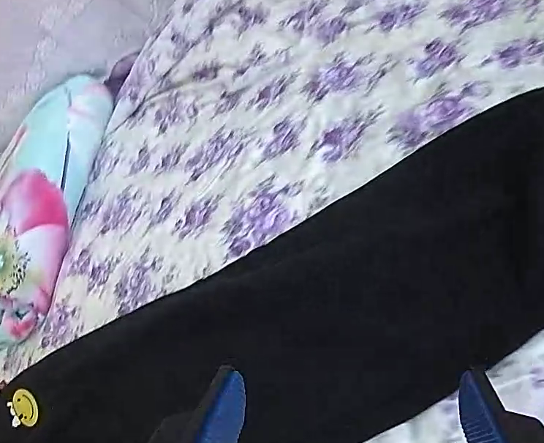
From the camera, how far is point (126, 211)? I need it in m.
Approximately 0.554 m.
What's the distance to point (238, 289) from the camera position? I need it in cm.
I'd estimate 30.3 cm.
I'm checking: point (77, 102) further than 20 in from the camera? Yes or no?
yes
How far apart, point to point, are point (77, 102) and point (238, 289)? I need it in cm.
roughly 55.1 cm
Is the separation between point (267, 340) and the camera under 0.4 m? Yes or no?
yes
